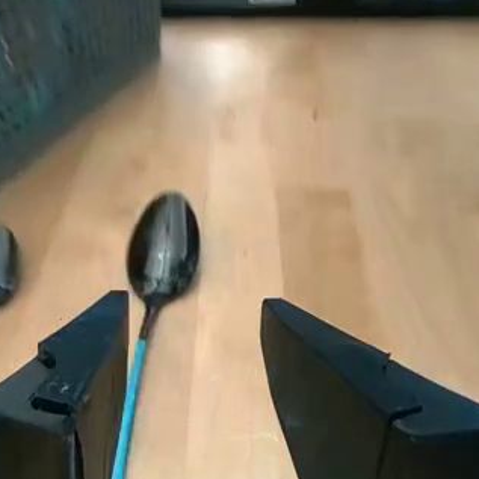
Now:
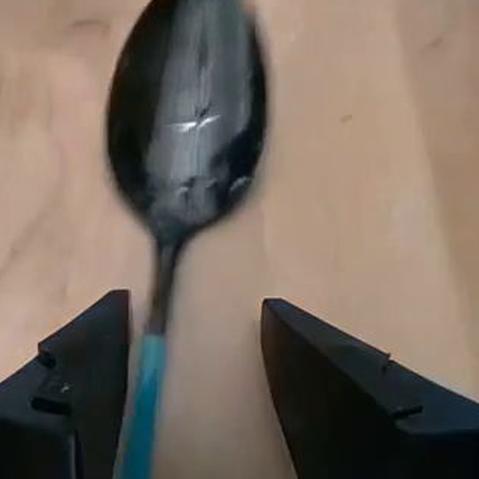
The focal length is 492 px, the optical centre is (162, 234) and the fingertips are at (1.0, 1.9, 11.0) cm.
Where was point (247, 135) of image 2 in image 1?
[185, 259]
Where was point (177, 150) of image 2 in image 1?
[156, 266]
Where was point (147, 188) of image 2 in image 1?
[141, 281]
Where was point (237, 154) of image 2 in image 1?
[181, 268]
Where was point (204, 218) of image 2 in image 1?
[166, 295]
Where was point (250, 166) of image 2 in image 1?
[189, 274]
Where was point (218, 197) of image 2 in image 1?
[173, 286]
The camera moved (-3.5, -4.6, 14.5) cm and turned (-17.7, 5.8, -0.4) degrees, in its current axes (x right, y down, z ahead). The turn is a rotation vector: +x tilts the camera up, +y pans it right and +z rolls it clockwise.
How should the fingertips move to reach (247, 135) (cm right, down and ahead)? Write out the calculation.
Match in image 1: (185, 259)
Lens distortion: small
With the camera's turn undone = (185, 259) rotated by (17.7, -5.8, 0.4) degrees = (135, 104)
Disparity in x = 135 - 247 = -112 px
Pixels from centre = 135 - 162 = -27 px
Depth = (focal length · move right - pixels from centre · move ahead) / disparity = (492 · (-3.5) - (-27) · 14.5) / (-112) = (-1722 - (-391.5)) / (-112) = -1330.5 / (-112) = 11.9 cm
Right of the camera = (x - centre x) · depth / focal length = (247 - 162) · 11.9 / 492 = 2.1 cm
Down from the camera = (y - centre y) · depth / focal length = (135 - 234) · 11.9 / 492 = -2.4 cm
From the fingertips = (right, down, depth) - fingertips = (2.1, -2.4, 11.9) - (1.0, 1.9, 11.0) = (1.1, -4.3, 0.9) cm
Would closing now pinch that exact spot? no
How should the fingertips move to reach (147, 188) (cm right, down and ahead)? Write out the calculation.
Match in image 1: (141, 281)
Lens distortion: small
With the camera's turn undone = (141, 281) rotated by (17.7, -5.8, 0.4) degrees = (90, 126)
Disparity in y = 126 - 188 = -62 px
Pixels from centre = 126 - 234 = -108 px
Depth = (focal length · move down - pixels from centre · move ahead) / disparity = (492 · (-4.6) - (-108) · 14.5) / (-62) = (-2263.2 - (-1566)) / (-62) = -697.2 / (-62) = 11.2 cm
Right of the camera = (x - centre x) · depth / focal length = (147 - 162) · 11.2 / 492 = -0.3 cm
Down from the camera = (y - centre y) · depth / focal length = (188 - 234) · 11.2 / 492 = -1.0 cm
From the fingertips = (right, down, depth) - fingertips = (-0.3, -1.0, 11.2) - (1.0, 1.9, 11.0) = (-1.3, -2.9, 0.2) cm
Would closing now pinch that exact spot? no
